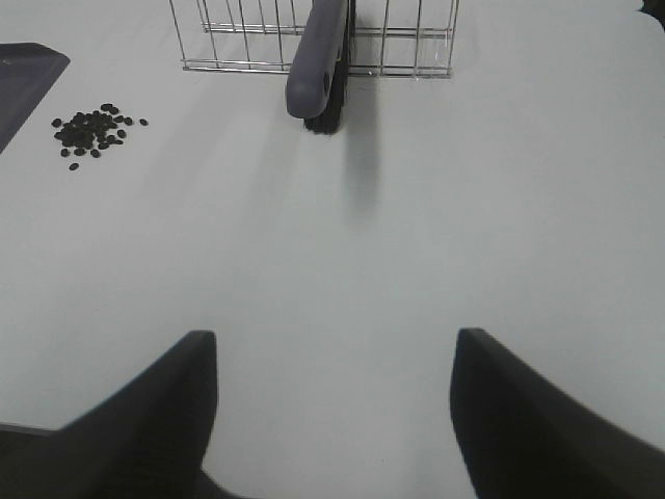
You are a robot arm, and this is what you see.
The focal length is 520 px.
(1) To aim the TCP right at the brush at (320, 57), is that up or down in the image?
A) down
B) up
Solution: B
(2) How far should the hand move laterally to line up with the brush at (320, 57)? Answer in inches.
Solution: Left: 0.1 inches.
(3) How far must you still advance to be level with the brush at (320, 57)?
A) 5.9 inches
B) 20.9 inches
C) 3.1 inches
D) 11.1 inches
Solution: D
